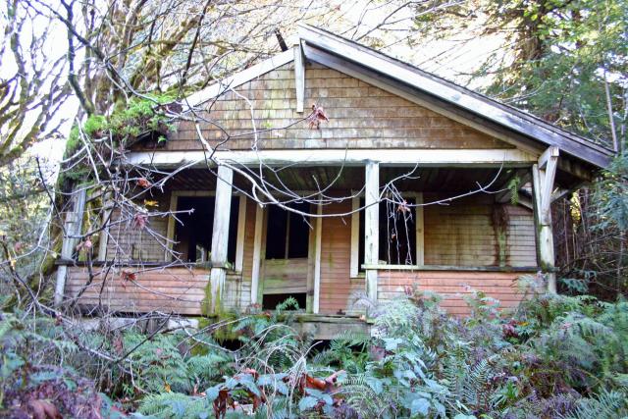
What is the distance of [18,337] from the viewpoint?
3.02m

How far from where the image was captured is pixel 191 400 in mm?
3975

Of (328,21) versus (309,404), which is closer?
(309,404)

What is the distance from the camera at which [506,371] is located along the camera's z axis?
4.76 meters

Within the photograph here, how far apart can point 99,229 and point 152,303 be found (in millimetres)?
4638

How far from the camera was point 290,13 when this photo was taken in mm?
14797

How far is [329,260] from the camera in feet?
35.3

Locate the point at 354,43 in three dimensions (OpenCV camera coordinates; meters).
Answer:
(0.66, -2.70, 8.71)

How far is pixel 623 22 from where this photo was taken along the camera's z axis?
32.6 ft

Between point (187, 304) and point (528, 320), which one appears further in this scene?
point (187, 304)

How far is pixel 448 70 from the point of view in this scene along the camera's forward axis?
16.8 meters

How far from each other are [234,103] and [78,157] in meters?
2.71

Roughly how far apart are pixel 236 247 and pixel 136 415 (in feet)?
25.0

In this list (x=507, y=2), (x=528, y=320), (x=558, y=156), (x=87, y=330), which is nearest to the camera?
(x=87, y=330)

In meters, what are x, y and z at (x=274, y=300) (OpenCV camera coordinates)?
(-0.86, 1.96, 11.52)

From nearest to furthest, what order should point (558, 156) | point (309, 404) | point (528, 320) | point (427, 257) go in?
point (309, 404) < point (528, 320) < point (558, 156) < point (427, 257)

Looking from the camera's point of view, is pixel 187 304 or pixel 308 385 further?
pixel 187 304

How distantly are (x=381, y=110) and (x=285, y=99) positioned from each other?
1648 millimetres

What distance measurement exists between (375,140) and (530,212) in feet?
14.2

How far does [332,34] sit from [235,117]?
2.13m

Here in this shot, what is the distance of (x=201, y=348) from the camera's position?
7.70 m

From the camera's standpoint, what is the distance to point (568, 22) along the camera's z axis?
1248cm

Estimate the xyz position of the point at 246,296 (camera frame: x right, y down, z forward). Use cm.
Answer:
(-134, 174, 1064)
